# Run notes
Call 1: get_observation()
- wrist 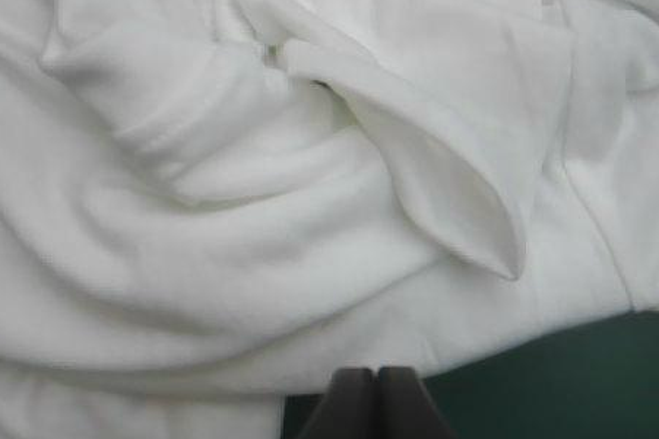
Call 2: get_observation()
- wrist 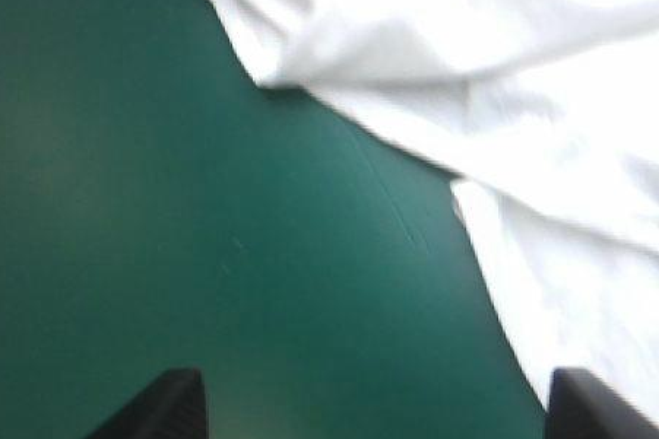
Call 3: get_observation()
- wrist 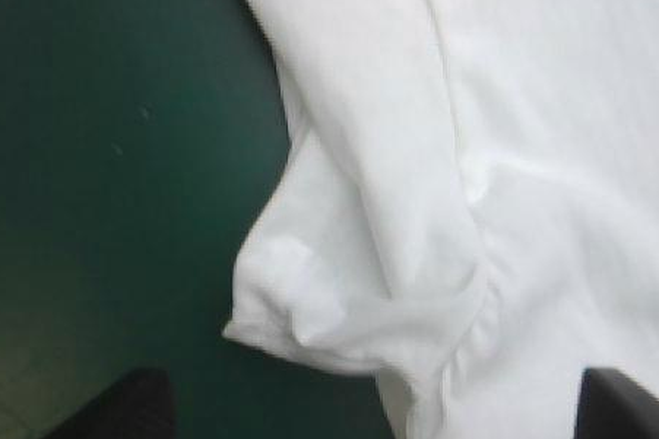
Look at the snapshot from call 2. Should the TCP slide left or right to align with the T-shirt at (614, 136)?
Right.
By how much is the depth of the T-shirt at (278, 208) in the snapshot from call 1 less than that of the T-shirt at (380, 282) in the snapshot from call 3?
58 millimetres.
